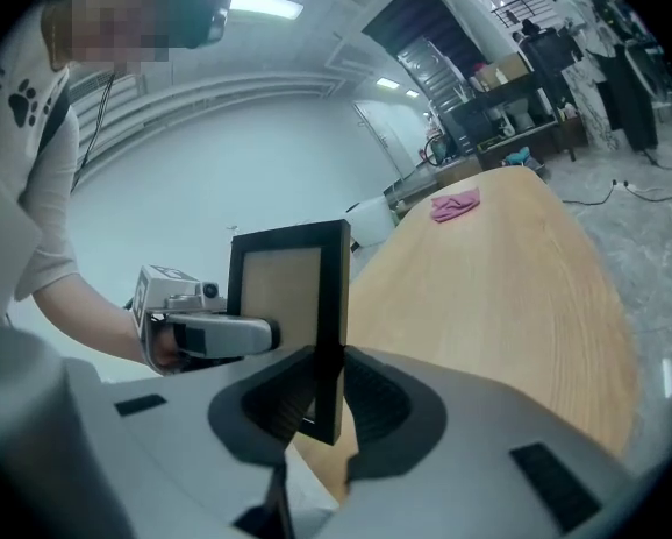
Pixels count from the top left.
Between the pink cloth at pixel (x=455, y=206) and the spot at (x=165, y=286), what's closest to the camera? spot at (x=165, y=286)
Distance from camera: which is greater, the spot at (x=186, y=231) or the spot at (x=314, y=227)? spot at (x=186, y=231)
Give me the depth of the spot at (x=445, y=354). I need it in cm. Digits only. 17.7
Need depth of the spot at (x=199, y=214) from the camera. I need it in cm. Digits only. 135.8
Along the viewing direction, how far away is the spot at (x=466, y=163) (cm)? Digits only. 172.7
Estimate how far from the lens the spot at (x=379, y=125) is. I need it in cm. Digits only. 337.7
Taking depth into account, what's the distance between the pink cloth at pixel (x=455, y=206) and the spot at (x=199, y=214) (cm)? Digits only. 189.7
